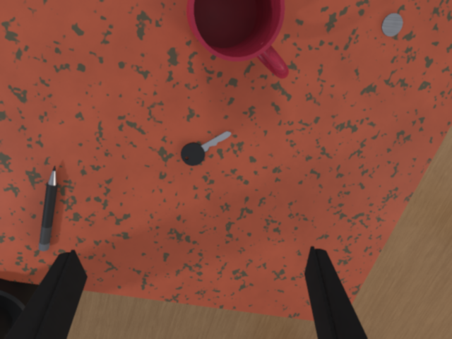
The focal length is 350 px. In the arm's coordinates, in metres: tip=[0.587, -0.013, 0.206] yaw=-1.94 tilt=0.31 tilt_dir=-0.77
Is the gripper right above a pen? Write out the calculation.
Pen: at (48, 211)
Where the gripper would land: (182, 92)
Error right in the image ≈ -0.149 m
Error up in the image ≈ -0.118 m
Image right, in the arm's axes = (cos(yaw), sin(yaw)) = (cos(-1.94), sin(-1.94)) = (-0.361, -0.933)
Image up, in the arm's axes = (-sin(yaw), cos(yaw)) = (0.933, -0.361)
Move = error right · image right + error up · image up = -0.149 · (-0.361, -0.933) + (-0.118) · (0.933, -0.361) = (-0.056, 0.182) m
Target = tip + move = (0.587, -0.013) + (-0.056, 0.182) = (0.531, 0.169) m
Distance to move = √((-0.056)² + 0.182²) = 0.190 m
Lined up (within 0.02 m)? 0.190 ≥ 0.02, so no
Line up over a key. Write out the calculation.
Key: at (199, 150)
Where the gripper would land: (182, 92)
Error right in the image ≈ 0.014 m
Error up in the image ≈ -0.061 m
Image right, in the arm's axes = (cos(yaw), sin(yaw)) = (cos(-1.94), sin(-1.94)) = (-0.361, -0.933)
Image up, in the arm's axes = (-sin(yaw), cos(yaw)) = (0.933, -0.361)
Move = error right · image right + error up · image up = 0.014 · (-0.361, -0.933) + (-0.061) · (0.933, -0.361) = (-0.062, 0.009) m
Target = tip + move = (0.587, -0.013) + (-0.062, 0.009) = (0.525, -0.004) m
Distance to move = √((-0.062)² + 0.009²) = 0.063 m
Lined up before the move (within 0.02 m)? 0.063 ≥ 0.02, so no
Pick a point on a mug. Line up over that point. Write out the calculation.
Mug: at (239, 30)
Where the gripper would land: (182, 92)
Error right in the image ≈ 0.056 m
Error up in the image ≈ 0.057 m
Image right, in the arm's axes = (cos(yaw), sin(yaw)) = (cos(-1.94), sin(-1.94)) = (-0.361, -0.933)
Image up, in the arm's axes = (-sin(yaw), cos(yaw)) = (0.933, -0.361)
Move = error right · image right + error up · image up = 0.056 · (-0.361, -0.933) + 0.057 · (0.933, -0.361) = (0.033, -0.073) m
Target = tip + move = (0.587, -0.013) + (0.033, -0.073) = (0.620, -0.086) m
Distance to move = √(0.033² + (-0.073)²) = 0.080 m
Lined up before the move (within 0.02 m)? 0.080 ≥ 0.02, so no
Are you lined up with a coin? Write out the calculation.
Coin: at (392, 25)
Where the gripper would land: (182, 92)
Error right in the image ≈ 0.209 m
Error up in the image ≈ 0.059 m
Image right, in the arm's axes = (cos(yaw), sin(yaw)) = (cos(-1.94), sin(-1.94)) = (-0.361, -0.933)
Image up, in the arm's axes = (-sin(yaw), cos(yaw)) = (0.933, -0.361)
Move = error right · image right + error up · image up = 0.209 · (-0.361, -0.933) + 0.059 · (0.933, -0.361) = (-0.020, -0.216) m
Target = tip + move = (0.587, -0.013) + (-0.020, -0.216) = (0.567, -0.229) m
Distance to move = √((-0.020)² + (-0.216)²) = 0.217 m
Lined up (within 0.02 m)? 0.217 ≥ 0.02, so no
